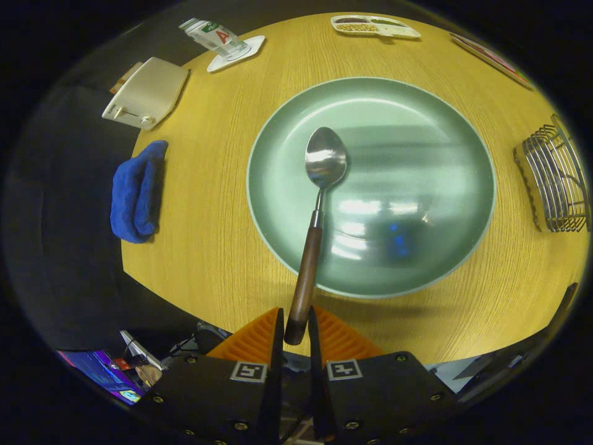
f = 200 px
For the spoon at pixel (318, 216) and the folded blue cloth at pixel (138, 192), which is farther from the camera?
the folded blue cloth
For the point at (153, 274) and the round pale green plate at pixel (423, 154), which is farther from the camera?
the point at (153, 274)
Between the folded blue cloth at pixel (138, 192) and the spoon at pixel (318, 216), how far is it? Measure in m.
0.280m
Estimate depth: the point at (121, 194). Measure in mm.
235mm
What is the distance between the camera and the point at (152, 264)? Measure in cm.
28.6cm
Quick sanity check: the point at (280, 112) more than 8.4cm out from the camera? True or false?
true
